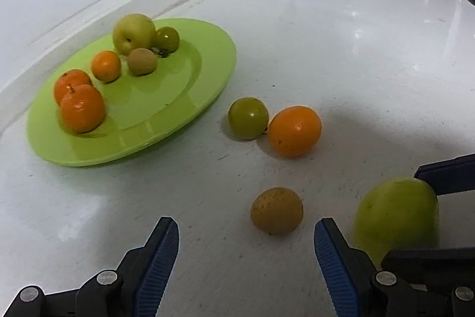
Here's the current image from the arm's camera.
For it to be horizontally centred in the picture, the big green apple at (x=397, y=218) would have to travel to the left.
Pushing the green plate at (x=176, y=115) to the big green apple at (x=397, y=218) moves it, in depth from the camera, closer
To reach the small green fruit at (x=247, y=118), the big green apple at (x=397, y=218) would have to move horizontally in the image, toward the left.
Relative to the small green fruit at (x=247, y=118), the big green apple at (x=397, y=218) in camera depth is closer.
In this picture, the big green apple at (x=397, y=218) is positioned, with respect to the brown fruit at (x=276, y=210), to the right.
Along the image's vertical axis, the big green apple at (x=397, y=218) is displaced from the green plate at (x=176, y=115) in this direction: down.
